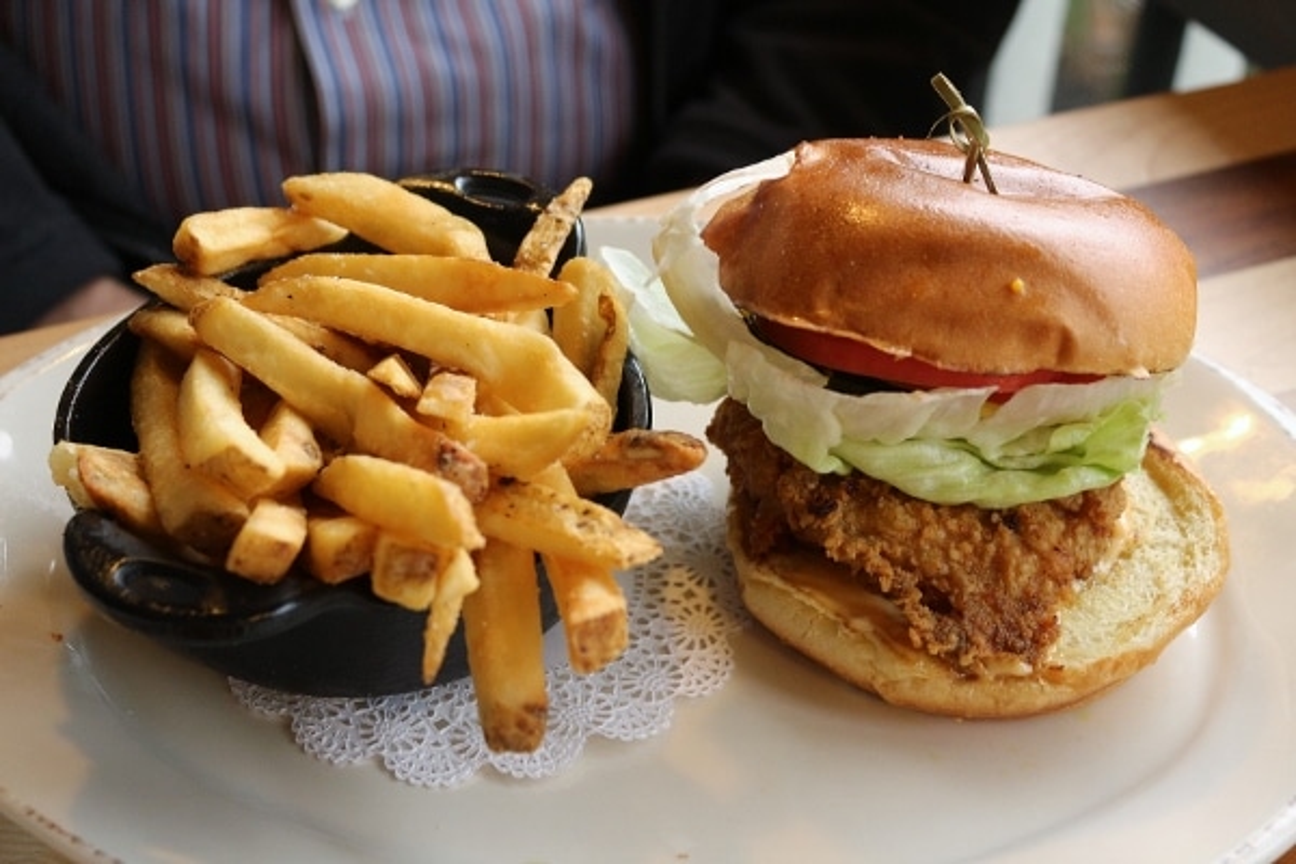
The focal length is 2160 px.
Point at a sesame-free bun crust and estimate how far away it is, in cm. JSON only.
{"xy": [957, 260], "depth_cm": 47.8}
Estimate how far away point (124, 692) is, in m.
0.493
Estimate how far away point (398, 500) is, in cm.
41.6
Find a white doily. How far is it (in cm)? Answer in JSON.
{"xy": [575, 705], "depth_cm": 49.4}
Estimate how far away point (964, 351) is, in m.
0.475
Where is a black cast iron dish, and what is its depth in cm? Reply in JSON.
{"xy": [292, 608], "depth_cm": 42.7}
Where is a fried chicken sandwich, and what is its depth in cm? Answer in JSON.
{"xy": [949, 420], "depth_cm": 49.2}
